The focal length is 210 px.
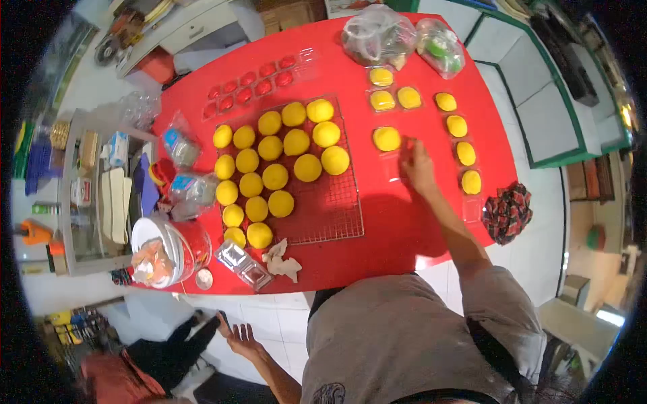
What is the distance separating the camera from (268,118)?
53.4 cm

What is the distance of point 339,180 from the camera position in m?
0.530

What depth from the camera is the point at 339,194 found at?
52.7 cm

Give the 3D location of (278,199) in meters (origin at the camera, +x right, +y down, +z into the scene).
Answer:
(-0.132, 0.005, 0.529)

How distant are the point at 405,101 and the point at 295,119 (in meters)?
0.311

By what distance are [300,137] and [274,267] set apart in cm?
34.7

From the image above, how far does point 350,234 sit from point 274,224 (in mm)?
203

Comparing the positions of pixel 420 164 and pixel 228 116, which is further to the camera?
pixel 228 116

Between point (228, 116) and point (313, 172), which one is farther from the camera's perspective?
point (228, 116)

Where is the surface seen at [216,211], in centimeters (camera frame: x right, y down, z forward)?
(-33.5, 4.2, 55.2)

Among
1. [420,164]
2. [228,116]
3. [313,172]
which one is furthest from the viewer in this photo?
[228,116]

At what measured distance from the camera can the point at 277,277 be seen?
20.52 inches

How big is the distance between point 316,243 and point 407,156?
12.40 inches

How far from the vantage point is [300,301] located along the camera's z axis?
130.1cm

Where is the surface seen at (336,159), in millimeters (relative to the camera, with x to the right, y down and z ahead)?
(19, -95, 504)

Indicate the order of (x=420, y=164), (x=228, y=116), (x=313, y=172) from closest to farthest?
(x=420, y=164) → (x=313, y=172) → (x=228, y=116)

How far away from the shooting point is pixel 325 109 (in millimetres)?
513

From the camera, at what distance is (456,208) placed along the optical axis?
486mm

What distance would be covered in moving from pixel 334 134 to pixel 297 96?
17.7cm

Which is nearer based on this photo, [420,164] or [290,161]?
[420,164]

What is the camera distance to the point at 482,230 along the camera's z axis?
49.3 centimetres

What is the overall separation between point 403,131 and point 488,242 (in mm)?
429

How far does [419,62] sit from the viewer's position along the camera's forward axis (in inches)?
20.24
